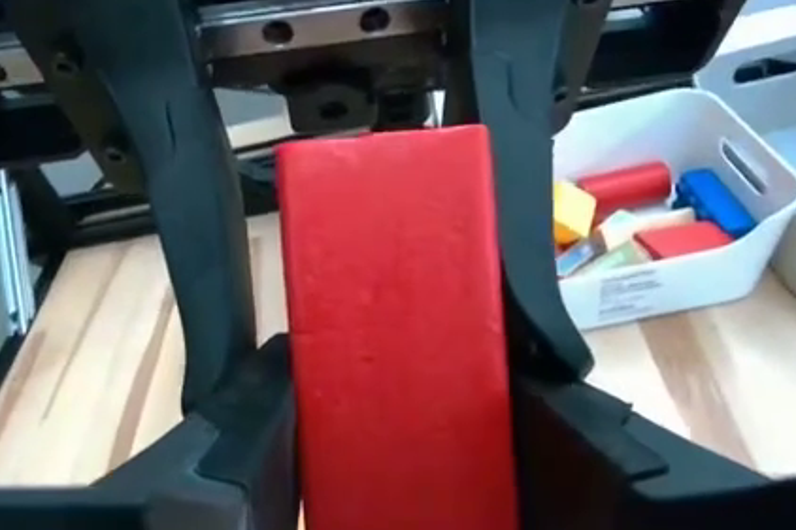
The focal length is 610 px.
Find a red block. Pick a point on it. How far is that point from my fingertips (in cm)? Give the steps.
Where the fingertips would meet: at (395, 361), depth ≈ 10.9 cm
Red block: at (385, 195), depth ≈ 8.1 cm
Forward = object depth − fingertip depth = 8.1 − 10.9 = -2.8 cm
Right of the fingertips ≈ -0.4 cm
Down from the fingertips ≈ -2.7 cm
Total distance = √(forward² + right² + down²) = √((-2.8)² + (-0.4)² + (-2.7)²) = 3.9 cm
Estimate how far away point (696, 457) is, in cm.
6.3
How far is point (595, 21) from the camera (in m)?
0.105
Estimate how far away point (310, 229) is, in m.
0.081
